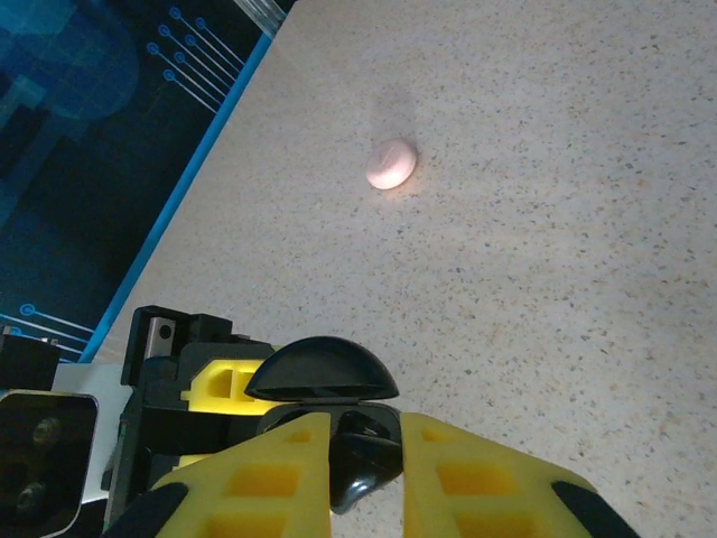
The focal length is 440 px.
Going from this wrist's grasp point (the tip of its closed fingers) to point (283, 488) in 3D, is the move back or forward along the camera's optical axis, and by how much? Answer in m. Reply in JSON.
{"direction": "back", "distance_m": 0.022}

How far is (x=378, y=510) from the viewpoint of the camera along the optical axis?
271 mm

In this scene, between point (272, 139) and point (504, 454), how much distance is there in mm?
573

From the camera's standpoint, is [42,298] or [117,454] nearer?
[117,454]

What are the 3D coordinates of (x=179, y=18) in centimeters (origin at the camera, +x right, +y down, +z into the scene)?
(-30.2, -42.6, 72.6)

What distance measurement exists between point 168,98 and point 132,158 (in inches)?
4.76

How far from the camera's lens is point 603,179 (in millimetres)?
276

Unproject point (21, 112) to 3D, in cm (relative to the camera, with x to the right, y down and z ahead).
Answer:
(-47.0, -22.4, 60.3)

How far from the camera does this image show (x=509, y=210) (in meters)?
0.309

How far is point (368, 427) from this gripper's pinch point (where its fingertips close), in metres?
0.030

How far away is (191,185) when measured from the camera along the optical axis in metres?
0.695

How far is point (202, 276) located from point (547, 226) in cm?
40.7

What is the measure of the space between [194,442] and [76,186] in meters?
0.634

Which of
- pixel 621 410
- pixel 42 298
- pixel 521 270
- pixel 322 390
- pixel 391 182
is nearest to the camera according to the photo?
pixel 322 390

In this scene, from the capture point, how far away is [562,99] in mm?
322

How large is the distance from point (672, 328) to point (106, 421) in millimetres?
265

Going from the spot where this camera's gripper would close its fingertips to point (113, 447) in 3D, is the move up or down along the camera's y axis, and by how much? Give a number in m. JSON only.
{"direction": "down", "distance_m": 0.036}

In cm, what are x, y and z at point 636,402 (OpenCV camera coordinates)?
(13.6, 6.4, 21.4)

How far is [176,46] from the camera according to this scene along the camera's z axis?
0.730 meters

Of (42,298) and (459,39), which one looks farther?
(42,298)

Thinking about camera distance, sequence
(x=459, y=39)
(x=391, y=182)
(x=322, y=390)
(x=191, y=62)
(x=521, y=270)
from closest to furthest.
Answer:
(x=322, y=390) < (x=521, y=270) < (x=391, y=182) < (x=459, y=39) < (x=191, y=62)

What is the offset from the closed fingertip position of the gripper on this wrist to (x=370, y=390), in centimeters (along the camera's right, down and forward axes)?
(0.1, -0.2, 3.0)

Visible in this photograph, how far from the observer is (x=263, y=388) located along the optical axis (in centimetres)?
13.2

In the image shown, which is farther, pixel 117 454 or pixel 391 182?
pixel 391 182

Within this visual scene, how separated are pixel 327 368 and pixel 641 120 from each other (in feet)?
0.893

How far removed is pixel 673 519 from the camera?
7.41 inches

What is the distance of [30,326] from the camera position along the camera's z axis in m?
0.646
